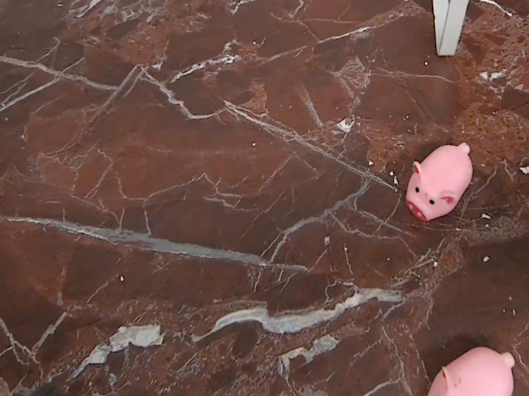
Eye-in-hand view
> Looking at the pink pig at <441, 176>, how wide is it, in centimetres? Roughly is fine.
4 centimetres
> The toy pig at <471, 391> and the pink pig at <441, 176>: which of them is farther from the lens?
The pink pig
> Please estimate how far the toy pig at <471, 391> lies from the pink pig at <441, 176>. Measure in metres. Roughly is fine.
0.11 metres
